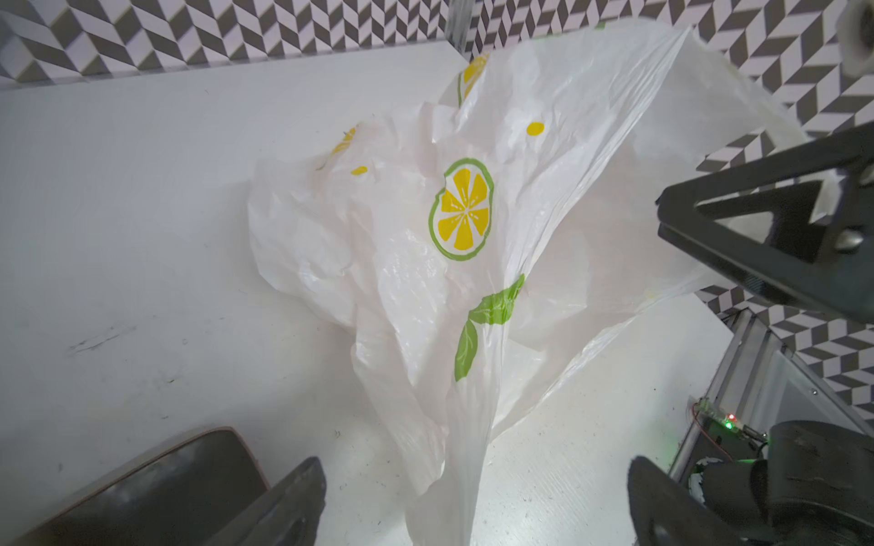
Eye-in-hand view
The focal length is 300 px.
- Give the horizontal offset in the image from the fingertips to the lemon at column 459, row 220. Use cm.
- 0.1 centimeters to the left.
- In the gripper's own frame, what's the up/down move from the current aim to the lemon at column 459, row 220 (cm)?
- 4.2 centimeters up.
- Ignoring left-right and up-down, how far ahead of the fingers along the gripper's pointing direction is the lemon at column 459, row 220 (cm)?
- 12.3 centimeters.
